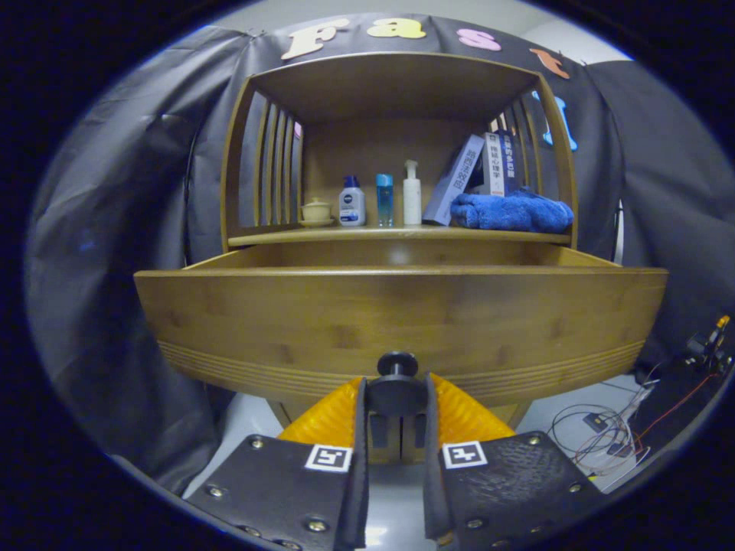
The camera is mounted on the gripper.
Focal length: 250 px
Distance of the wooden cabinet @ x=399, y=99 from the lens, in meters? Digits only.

0.450

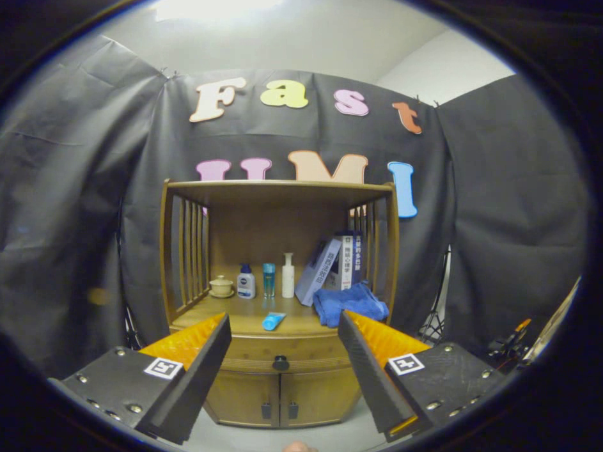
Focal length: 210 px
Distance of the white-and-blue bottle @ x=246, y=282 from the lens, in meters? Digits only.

0.656

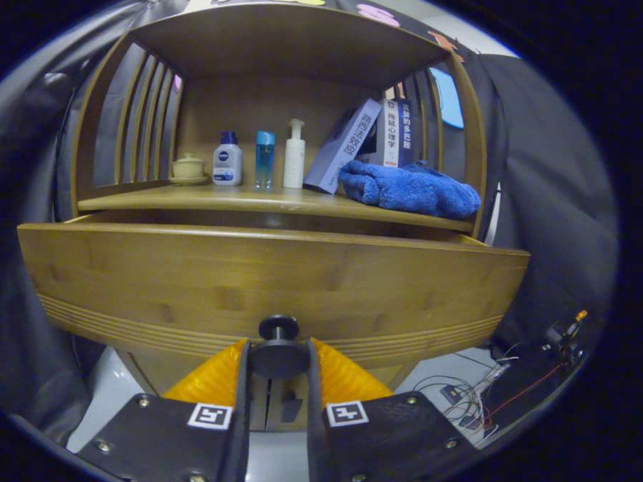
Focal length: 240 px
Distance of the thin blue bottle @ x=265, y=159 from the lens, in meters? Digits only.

0.465

